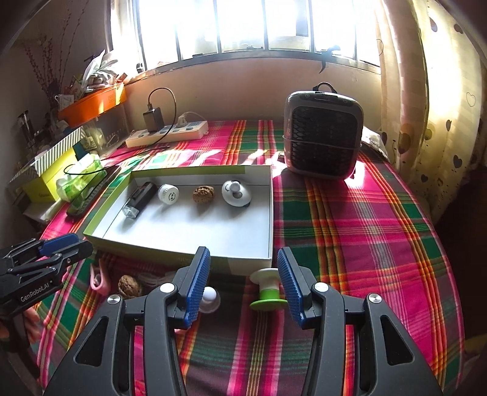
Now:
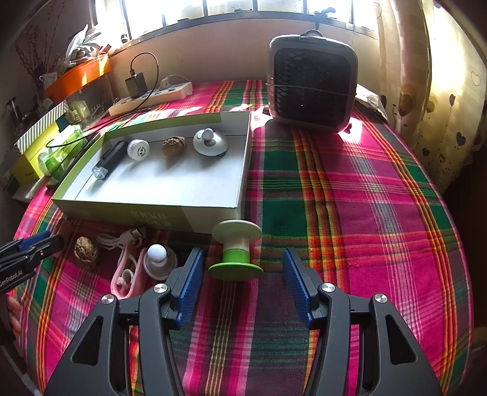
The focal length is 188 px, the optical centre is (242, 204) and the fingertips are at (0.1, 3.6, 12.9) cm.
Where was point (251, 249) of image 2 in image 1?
[280, 288]
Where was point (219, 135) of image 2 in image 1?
[243, 186]
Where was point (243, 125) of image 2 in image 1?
[265, 178]
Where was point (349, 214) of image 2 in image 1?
[352, 256]
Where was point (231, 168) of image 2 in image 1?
[257, 219]
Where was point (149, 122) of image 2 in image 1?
[177, 168]
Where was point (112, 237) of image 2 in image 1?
[155, 277]
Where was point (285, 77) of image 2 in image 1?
[301, 133]
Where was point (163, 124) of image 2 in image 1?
[191, 171]
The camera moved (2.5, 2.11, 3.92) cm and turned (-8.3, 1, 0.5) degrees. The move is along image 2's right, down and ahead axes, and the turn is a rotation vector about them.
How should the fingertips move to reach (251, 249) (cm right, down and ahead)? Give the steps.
Match in image 1: (280, 288)
Lens distortion: too large to triangulate
Estimated depth ≈ 13.4 cm
Right of the camera = (x - centre x) · depth / focal length = (251 - 242) · 13.4 / 188 = 0.6 cm
Down from the camera = (y - centre y) · depth / focal length = (249 - 204) · 13.4 / 188 = 3.2 cm
Offset = (right, down, depth) - fingertips = (0.6, 3.2, 13.4) - (0.1, 3.6, 12.9) = (0.5, -0.4, 0.5) cm
Between the fingers? maybe
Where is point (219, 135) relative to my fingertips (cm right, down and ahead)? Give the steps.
Match in image 1: (243, 186)
Lens distortion: too large to triangulate
Estimated depth ≈ 20.5 cm
Right of the camera ≈ -2.6 cm
Down from the camera ≈ -8.0 cm
Offset = (right, down, depth) - fingertips = (-2.6, -8.0, 20.5) - (0.1, 3.6, 12.9) = (-2.7, -11.6, 7.6) cm
Between the fingers? no
